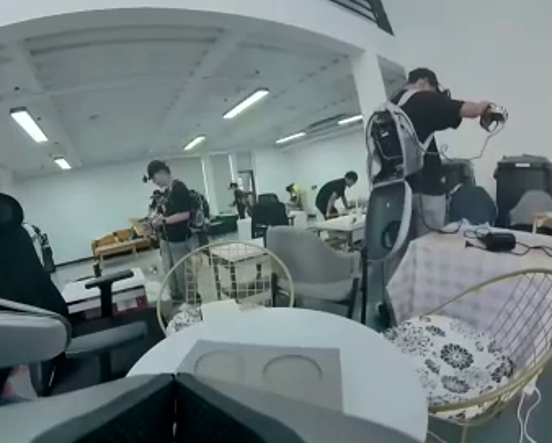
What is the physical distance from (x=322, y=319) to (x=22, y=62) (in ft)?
8.811

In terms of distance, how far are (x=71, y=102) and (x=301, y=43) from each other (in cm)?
300.5

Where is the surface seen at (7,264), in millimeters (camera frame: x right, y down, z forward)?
(-872, 117, 487)

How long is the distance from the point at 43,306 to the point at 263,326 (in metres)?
0.824

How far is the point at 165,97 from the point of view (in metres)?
3.336

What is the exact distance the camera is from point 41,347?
81 millimetres

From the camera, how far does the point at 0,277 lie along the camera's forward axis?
0.428 m

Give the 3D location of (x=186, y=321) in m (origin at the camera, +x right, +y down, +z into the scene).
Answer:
(-0.321, 0.381, 0.845)

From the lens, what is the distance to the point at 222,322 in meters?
0.544

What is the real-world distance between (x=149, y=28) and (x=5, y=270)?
2.389 meters

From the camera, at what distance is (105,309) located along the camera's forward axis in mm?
935

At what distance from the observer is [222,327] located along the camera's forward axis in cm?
52.2

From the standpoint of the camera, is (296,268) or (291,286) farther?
(296,268)

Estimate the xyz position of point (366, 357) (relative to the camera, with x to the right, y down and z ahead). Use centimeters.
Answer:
(16.9, 22.3, 40.7)

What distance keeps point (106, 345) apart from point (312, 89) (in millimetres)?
4880

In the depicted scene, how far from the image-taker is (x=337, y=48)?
2590mm

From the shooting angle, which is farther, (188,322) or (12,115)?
(12,115)

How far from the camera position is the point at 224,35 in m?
2.180

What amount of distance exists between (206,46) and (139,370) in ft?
10.006

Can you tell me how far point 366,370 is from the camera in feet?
1.229

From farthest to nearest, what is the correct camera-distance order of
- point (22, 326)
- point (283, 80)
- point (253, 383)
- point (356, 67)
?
point (283, 80)
point (356, 67)
point (253, 383)
point (22, 326)

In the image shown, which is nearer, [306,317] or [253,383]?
[253,383]

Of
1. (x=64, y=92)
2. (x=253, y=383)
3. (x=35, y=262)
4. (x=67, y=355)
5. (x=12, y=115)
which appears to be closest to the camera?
(x=253, y=383)
